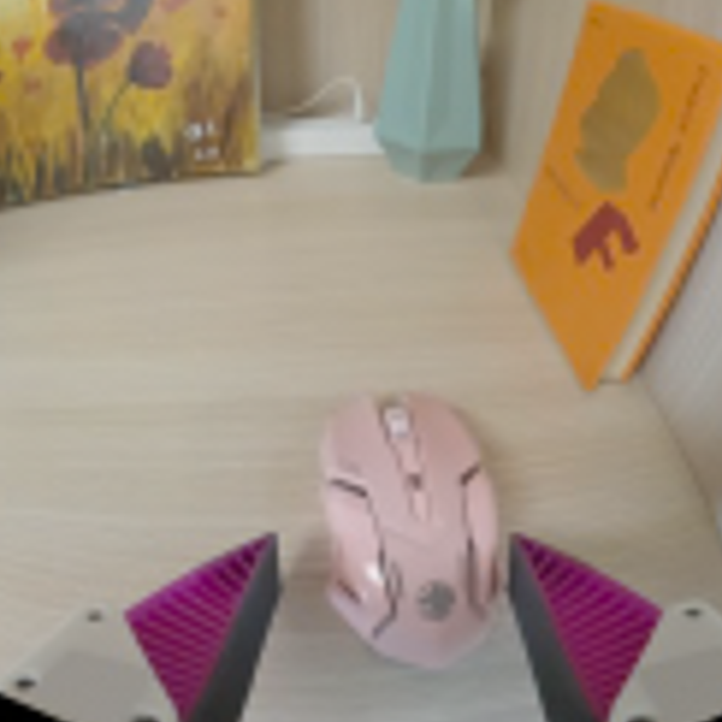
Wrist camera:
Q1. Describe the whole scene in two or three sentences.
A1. A pink computer mouse sits on a pale wood-grain surface, between the two magenta-and-grey fingers of a gripper. An orange book leans against the wall on the right, and a pale green faceted object like a vase stands at the back. At the back left is a yellow picture of dark red flowers, with a white cable and a white strip near the wall.

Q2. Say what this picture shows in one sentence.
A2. A gripper's two fingers are on either side of a pink computer mouse on a light wooden surface, with an orange book, a pale green vase-like object and a flower picture behind it.

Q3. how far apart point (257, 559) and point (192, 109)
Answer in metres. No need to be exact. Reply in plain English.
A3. My estimate is 0.40 meters.

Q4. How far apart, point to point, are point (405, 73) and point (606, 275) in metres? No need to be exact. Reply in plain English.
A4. Looks like 0.25 meters.

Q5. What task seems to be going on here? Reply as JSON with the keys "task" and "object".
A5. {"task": "apparently grasping or releasing an object with the gripper", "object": "pink computer mouse"}

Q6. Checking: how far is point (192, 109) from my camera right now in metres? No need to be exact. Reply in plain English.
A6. Its depth is about 0.40 meters.

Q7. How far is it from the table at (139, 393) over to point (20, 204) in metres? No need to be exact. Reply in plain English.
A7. Looks like 0.34 meters.

